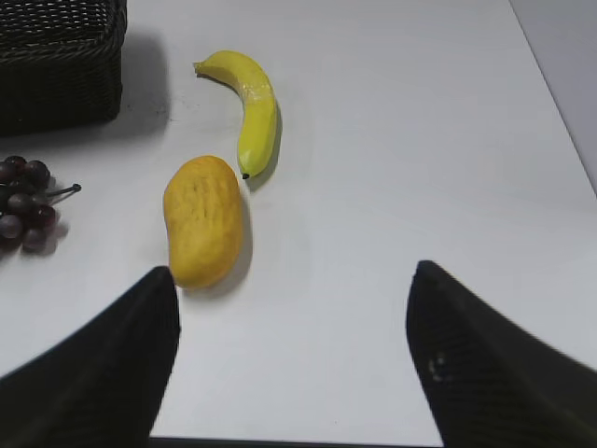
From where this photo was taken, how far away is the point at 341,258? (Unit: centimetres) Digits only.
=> 37.7
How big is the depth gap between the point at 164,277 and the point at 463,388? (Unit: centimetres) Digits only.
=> 2.0
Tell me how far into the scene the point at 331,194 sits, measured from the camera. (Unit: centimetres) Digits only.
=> 41.7
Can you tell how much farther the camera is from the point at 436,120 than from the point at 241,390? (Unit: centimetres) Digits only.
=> 16.3
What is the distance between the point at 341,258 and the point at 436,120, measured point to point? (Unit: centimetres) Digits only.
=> 19.7
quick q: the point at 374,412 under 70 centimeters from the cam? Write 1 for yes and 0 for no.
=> 1
